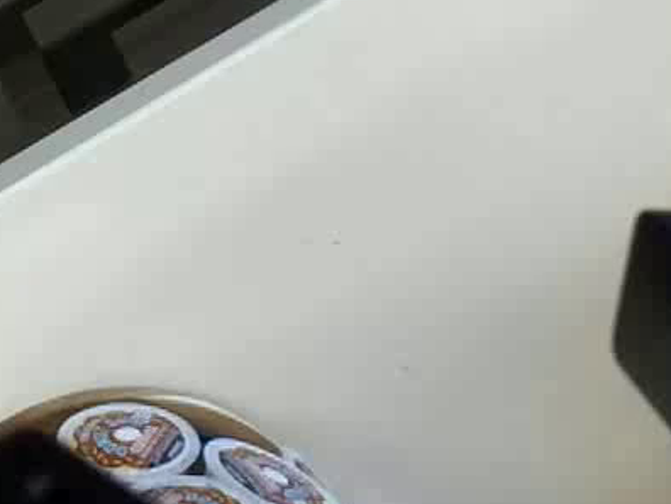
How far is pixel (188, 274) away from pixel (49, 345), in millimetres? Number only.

61

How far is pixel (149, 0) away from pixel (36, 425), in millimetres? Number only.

221

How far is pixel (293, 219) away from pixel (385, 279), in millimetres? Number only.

49

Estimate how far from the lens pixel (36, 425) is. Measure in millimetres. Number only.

458

